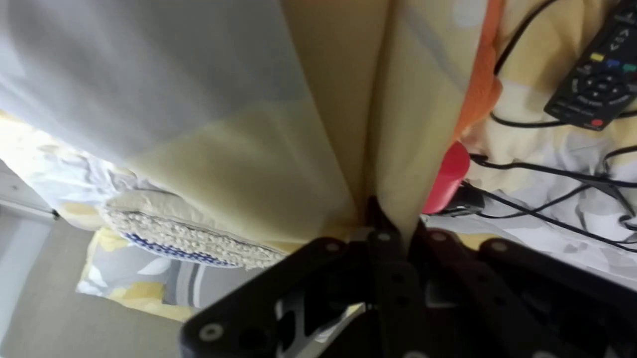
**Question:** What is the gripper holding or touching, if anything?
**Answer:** The gripper is holding a piece of yellow and pale grey fabric.

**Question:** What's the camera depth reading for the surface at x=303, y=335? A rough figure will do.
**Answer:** Depth: 108 mm.

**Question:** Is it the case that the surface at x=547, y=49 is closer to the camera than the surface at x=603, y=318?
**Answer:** nope

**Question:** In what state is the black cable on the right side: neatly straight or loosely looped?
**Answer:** Loosely looped

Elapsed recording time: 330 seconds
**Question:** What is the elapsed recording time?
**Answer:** The elapsed recording time is 330 seconds.

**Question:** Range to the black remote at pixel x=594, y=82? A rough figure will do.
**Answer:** About 281 mm.

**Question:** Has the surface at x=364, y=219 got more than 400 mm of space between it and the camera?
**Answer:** nope

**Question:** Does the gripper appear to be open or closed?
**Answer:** The gripper appears to be closed.

